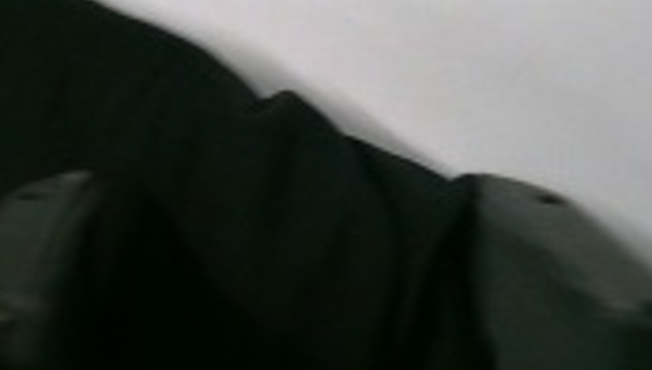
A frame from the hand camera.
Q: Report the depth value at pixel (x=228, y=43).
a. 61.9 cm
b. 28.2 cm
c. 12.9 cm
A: c.
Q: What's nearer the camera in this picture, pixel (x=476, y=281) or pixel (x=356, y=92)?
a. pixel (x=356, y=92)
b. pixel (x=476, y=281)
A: b.
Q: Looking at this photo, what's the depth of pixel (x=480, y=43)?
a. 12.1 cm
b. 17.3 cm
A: a.
